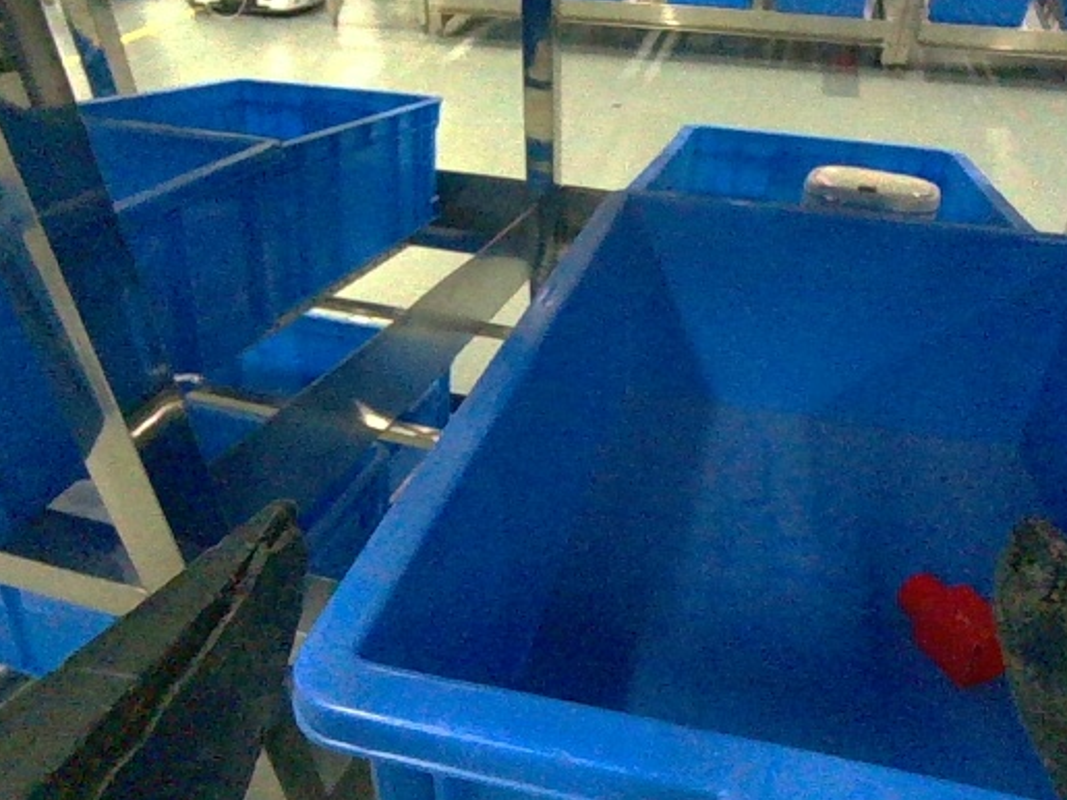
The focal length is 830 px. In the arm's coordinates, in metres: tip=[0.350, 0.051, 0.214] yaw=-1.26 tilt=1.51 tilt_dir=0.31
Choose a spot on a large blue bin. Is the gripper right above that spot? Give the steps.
Large blue bin: at (618, 612)
Going straight down, the gripper lands: below the image
Offset right in the image ~ 0.014 m
Offset up in the image ~ 0.239 m
Image right, in the arm's axes = (cos(yaw), sin(yaw)) = (cos(-1.26), sin(-1.26)) = (0.306, -0.952)
Image up, in the arm's axes = (-sin(yaw), cos(yaw)) = (0.952, 0.306)
Move = offset right * image right + offset up * image up = 0.014 * (0.306, -0.952) + 0.239 * (0.952, 0.306) = (0.232, 0.060) m
New position = tip + move = (0.350, 0.051) + (0.232, 0.060) = (0.582, 0.111) m
Distance to move = sqrt(0.232**2 + 0.060**2) = 0.240 m
Lined up (within 0.02 m)? 0.240 >= 0.02, so no
